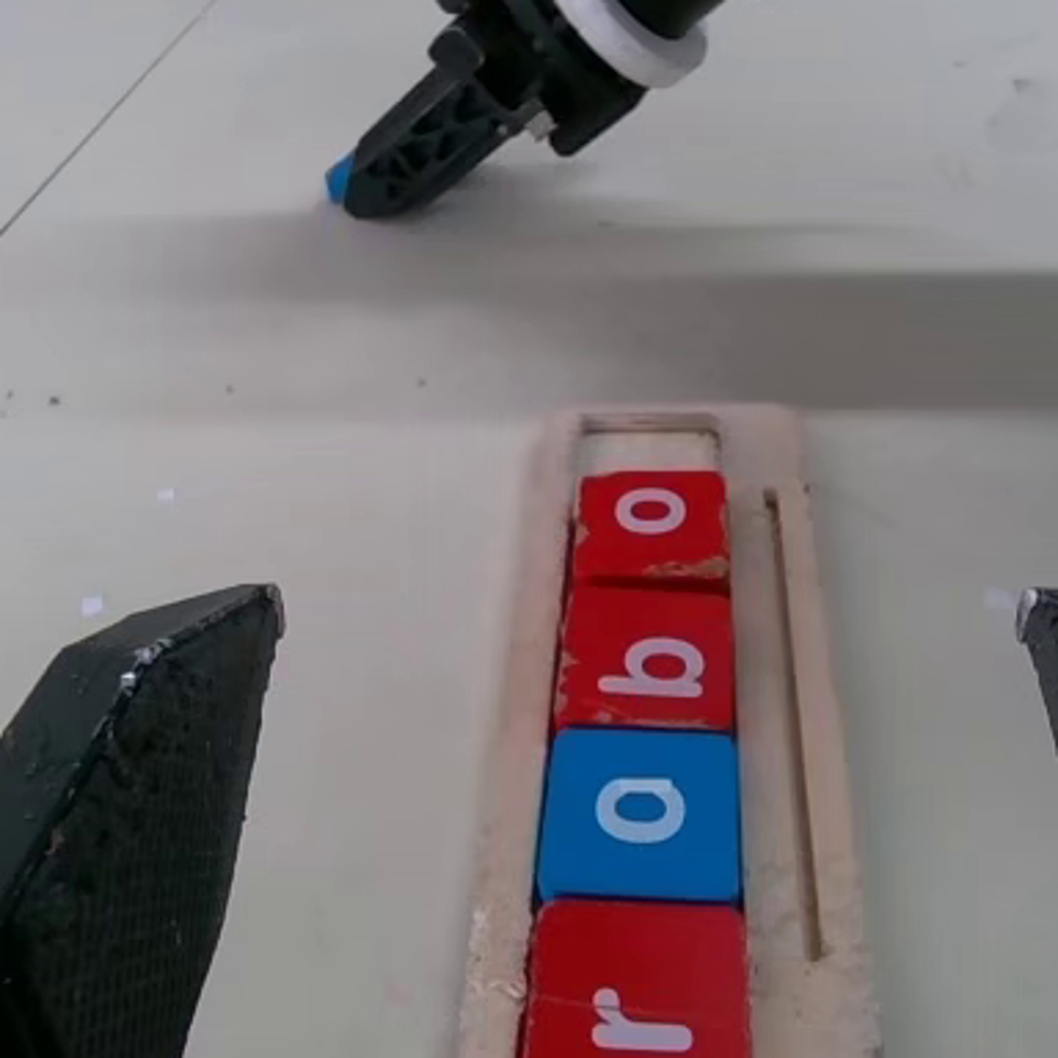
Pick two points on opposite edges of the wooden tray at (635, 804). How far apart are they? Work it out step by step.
Real size ≈ 6.2 cm
Edge pixels: (483, 804), (849, 804)
Size in pixels = 849 - 483 = 366 px
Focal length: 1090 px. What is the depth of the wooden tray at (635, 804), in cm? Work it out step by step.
Depth = focal length * real size / size in pixels = 1090 * 6.2 / 366 = 18.5 cm
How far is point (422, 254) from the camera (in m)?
0.331
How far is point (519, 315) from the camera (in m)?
0.304
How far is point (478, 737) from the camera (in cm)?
20.3
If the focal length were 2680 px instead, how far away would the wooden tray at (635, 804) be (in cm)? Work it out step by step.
Depth = focal length * real size / size in pixels = 2680 * 6.2 / 366 = 45.4 cm
